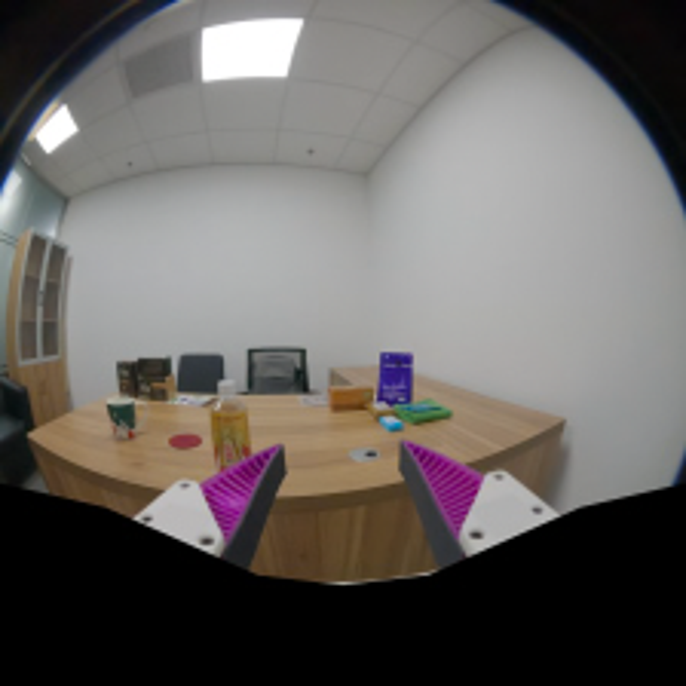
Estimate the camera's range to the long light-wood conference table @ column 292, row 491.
It's 39.2 cm away.

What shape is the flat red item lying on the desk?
Round, like a disc

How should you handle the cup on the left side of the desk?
Grip it gently around its sides and keep it upright in case there is liquid inside.

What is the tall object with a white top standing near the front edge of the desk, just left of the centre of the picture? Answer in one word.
Bottle

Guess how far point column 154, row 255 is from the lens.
It's roughly 168.7 cm from the lens.

